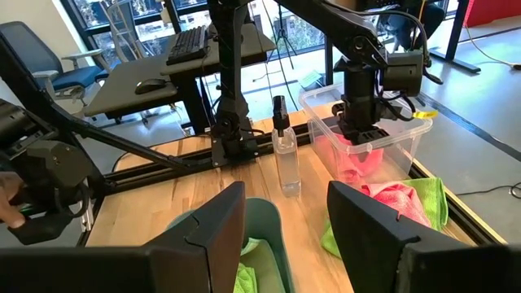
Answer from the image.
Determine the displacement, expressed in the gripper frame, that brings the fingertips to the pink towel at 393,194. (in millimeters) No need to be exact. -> Right by 213 mm; down by 185 mm; forward by 306 mm.
